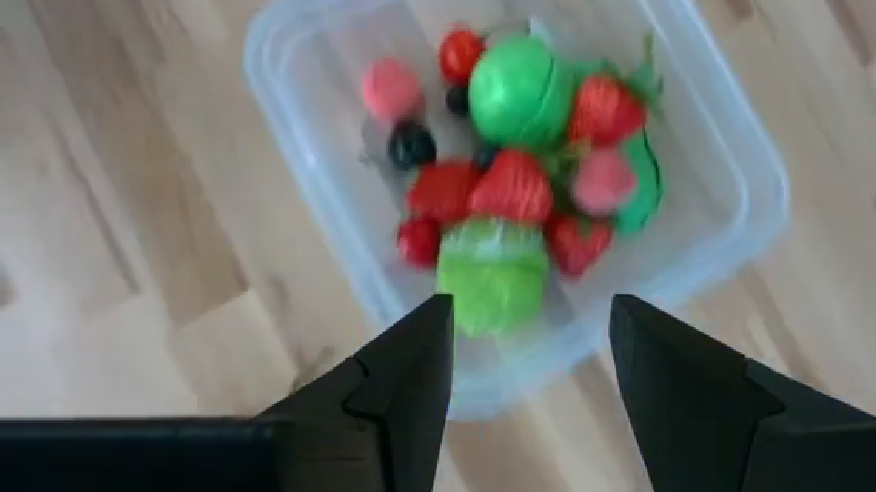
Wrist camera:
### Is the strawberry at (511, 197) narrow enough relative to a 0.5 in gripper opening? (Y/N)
N.

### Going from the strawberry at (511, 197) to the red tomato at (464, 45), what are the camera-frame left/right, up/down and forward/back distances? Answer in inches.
0.8 to the left / 2.9 up / 0.9 forward

